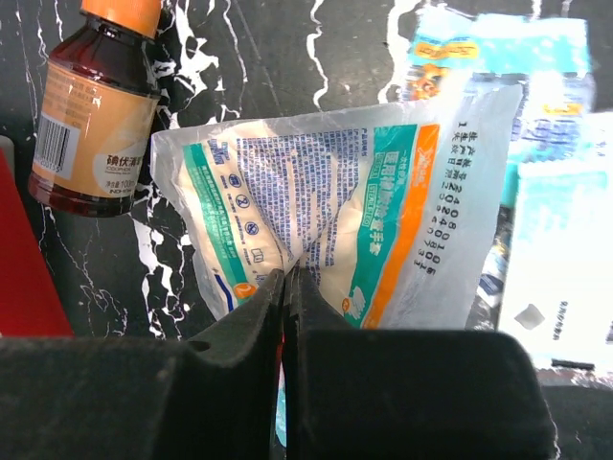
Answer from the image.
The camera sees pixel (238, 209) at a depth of 0.141 metres.
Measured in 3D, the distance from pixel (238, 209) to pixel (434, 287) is 0.076 metres.
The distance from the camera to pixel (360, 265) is 0.144 metres.
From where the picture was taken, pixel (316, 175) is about 0.141 metres away.
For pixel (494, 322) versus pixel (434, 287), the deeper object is pixel (494, 322).
